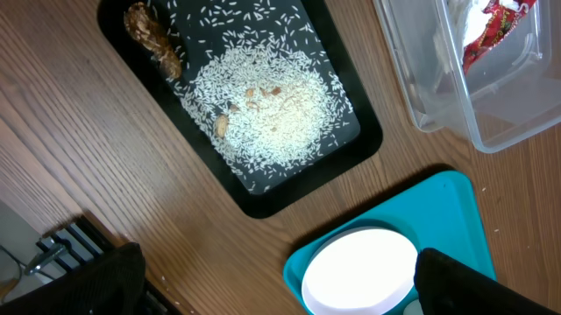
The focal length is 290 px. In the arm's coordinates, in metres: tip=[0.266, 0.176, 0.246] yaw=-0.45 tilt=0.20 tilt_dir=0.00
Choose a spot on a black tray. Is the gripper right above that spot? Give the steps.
Black tray: pixel (259, 206)
Spot straight below the gripper: (242, 109)
Error right in the picture ≈ 0.018 m
Error up in the picture ≈ -0.126 m
Picture right, in the arm's axes = (cos(yaw), sin(yaw)) = (cos(-0.45), sin(-0.45)) = (0.900, -0.435)
Picture up, in the arm's axes = (-sin(yaw), cos(yaw)) = (0.435, 0.900)
Move = error right × picture right + error up × picture up = 0.018 × (0.900, -0.435) + (-0.126) × (0.435, 0.900) = (-0.039, -0.121) m
New position = tip + move = (0.266, 0.176) + (-0.039, -0.121) = (0.227, 0.055) m
Length of the move = √((-0.039)² + (-0.121)²) = 0.127 m
Lined up (within 0.02 m)? 0.127 ≥ 0.02, so no
